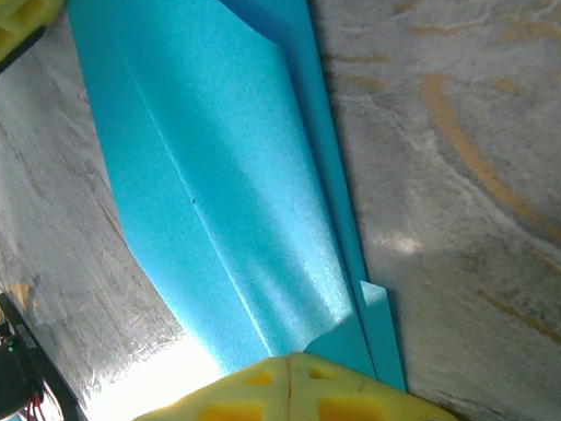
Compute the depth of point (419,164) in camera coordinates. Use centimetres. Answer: Around 5.9 cm.
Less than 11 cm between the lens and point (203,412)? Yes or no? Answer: Yes.
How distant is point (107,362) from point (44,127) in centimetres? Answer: Around 11.9 cm.
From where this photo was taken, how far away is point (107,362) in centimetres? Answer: Around 21.7 cm.
